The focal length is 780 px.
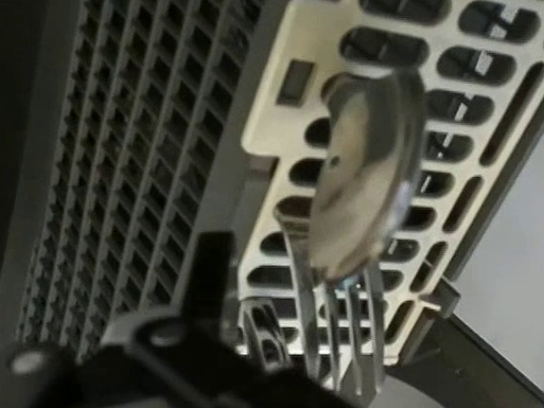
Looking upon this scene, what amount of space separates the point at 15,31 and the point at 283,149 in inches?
5.55

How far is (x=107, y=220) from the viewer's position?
25.0 cm

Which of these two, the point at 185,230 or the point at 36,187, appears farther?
the point at 36,187

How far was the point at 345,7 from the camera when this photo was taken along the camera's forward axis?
0.162 m

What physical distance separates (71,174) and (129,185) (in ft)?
0.129

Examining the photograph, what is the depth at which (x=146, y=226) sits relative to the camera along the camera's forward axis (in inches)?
9.16

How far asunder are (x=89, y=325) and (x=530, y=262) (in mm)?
827

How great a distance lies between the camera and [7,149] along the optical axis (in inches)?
12.03

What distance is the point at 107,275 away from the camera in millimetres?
258

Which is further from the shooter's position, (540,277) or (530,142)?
(540,277)

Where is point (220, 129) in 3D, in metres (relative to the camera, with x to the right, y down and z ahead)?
(-0.013, -0.019, 0.201)

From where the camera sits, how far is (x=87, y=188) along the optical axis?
26.3 centimetres

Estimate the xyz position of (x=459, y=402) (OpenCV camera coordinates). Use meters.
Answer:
(0.147, 0.155, 0.604)

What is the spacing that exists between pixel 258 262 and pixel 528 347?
791 mm

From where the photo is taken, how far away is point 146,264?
23.6 centimetres

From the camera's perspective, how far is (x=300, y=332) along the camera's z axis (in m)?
0.225

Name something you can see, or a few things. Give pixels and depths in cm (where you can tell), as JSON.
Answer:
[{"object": "fork", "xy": [332, 333]}, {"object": "spoon", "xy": [368, 174]}, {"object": "dark utensil basket", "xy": [143, 105], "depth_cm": 22.6}]

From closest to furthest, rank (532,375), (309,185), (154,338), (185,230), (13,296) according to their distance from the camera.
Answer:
1. (154,338)
2. (309,185)
3. (185,230)
4. (13,296)
5. (532,375)
